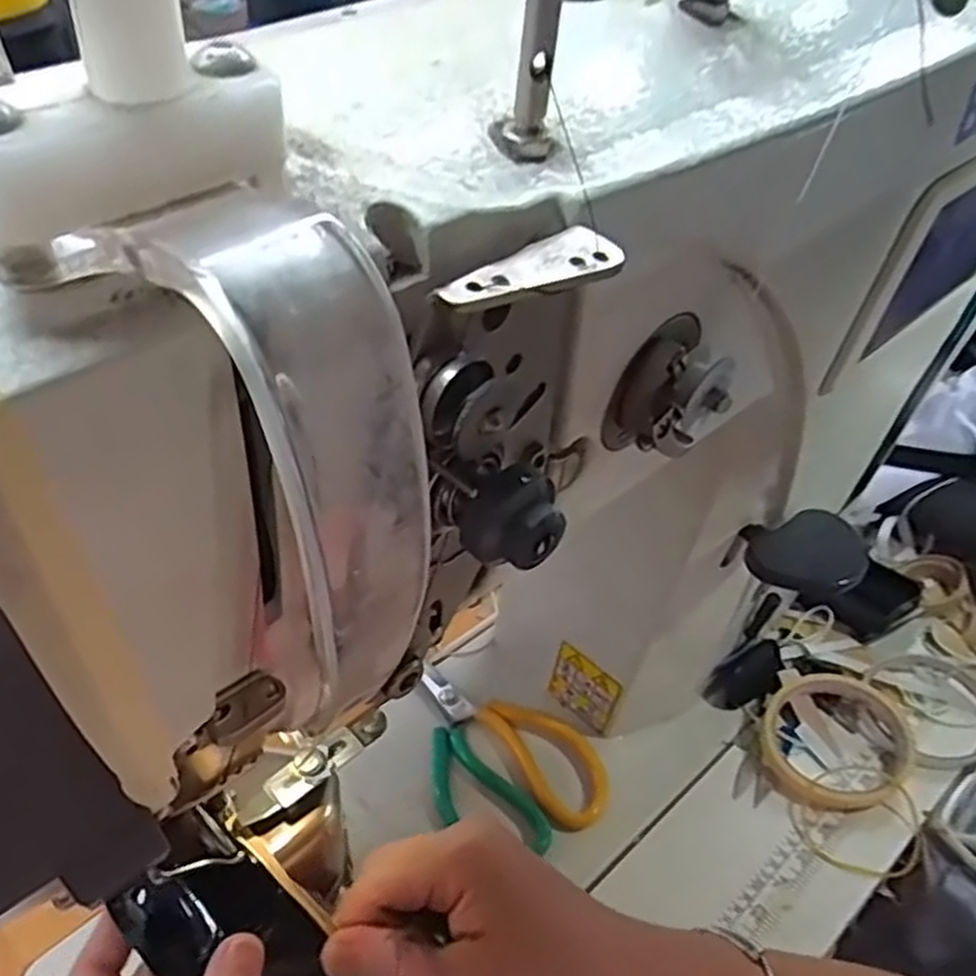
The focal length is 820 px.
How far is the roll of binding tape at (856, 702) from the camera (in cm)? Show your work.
Edge pixels: (757, 742), (915, 742)
Real span ≈ 10.3 cm
Span in the image = 915 − 757 = 158 px
Distance = focal length × real span ÷ span in the image = 820 × 10.3 ÷ 158 = 53.5 cm
